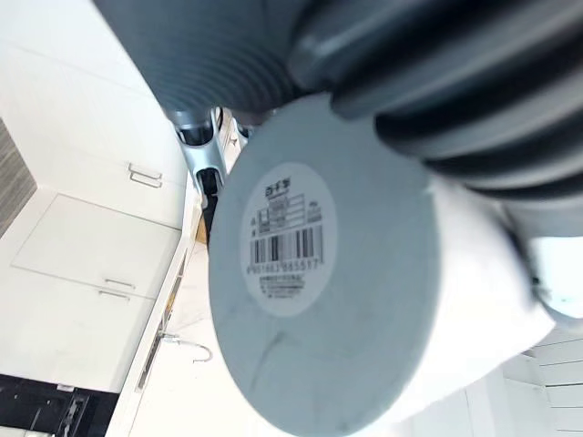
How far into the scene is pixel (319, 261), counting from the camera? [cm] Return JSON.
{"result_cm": 7.4}
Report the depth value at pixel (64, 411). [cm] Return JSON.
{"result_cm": 106.9}
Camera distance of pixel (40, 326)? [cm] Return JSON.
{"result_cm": 116.2}
